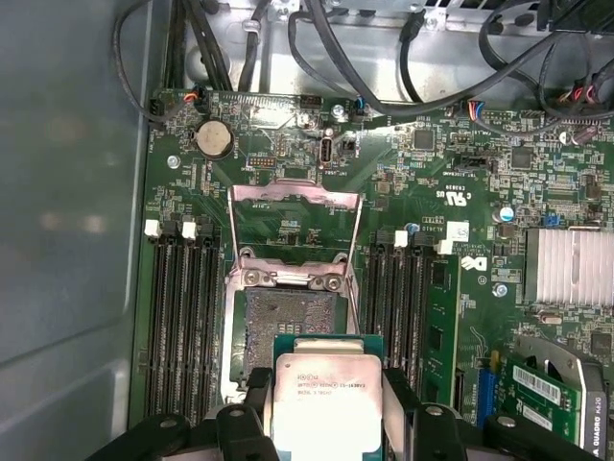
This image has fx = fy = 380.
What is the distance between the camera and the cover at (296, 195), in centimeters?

21.9

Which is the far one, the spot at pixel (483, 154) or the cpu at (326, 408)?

spot at pixel (483, 154)

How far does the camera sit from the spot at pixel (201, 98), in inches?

8.3

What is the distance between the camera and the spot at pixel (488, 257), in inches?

8.7

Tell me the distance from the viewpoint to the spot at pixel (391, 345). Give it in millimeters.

217

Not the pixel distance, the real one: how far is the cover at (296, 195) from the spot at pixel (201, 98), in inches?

3.0

